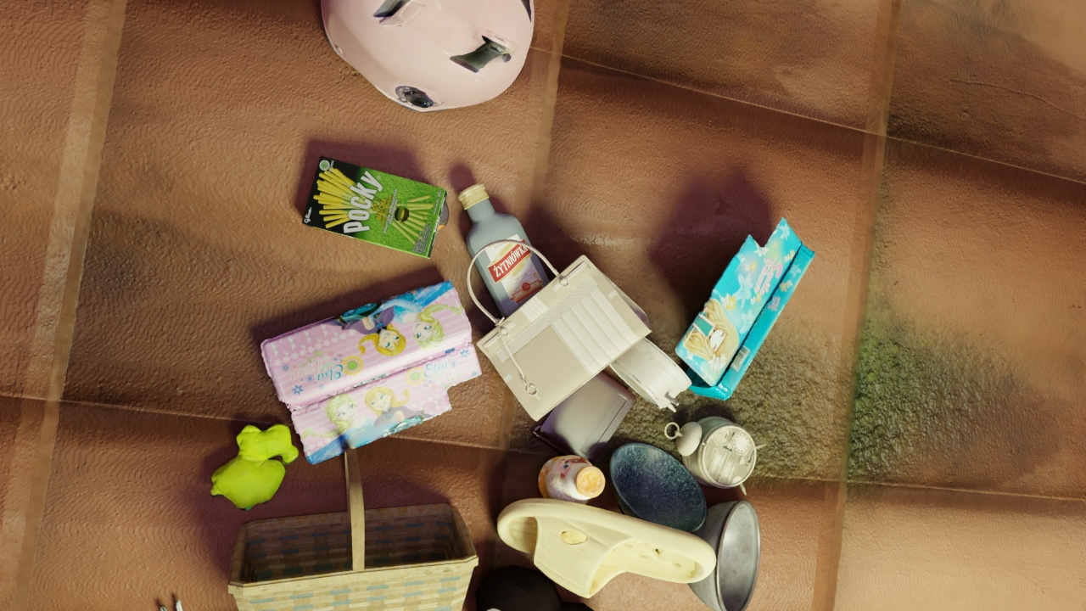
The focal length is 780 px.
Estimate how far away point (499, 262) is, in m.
0.924
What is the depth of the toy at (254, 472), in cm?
87.2
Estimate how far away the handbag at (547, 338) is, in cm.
91.0
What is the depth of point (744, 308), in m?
0.935
